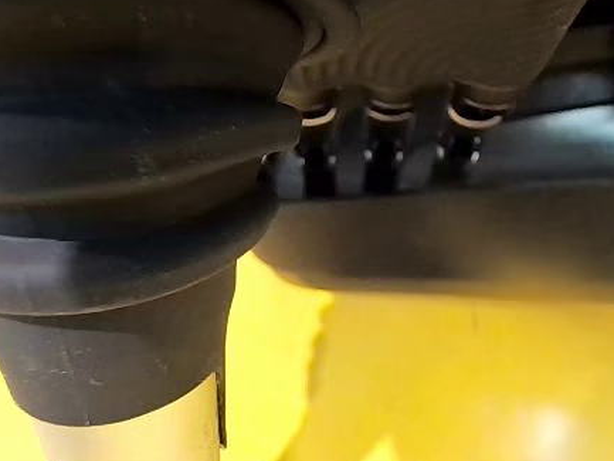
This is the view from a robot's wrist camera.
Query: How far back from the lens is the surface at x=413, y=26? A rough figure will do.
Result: 0.08 m.
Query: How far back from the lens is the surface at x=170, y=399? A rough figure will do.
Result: 0.07 m.
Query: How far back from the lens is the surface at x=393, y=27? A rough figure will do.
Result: 0.08 m.
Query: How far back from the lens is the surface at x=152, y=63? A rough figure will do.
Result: 0.05 m.
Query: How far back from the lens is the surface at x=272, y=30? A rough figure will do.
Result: 0.06 m.
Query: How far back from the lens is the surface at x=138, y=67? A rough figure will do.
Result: 0.05 m.
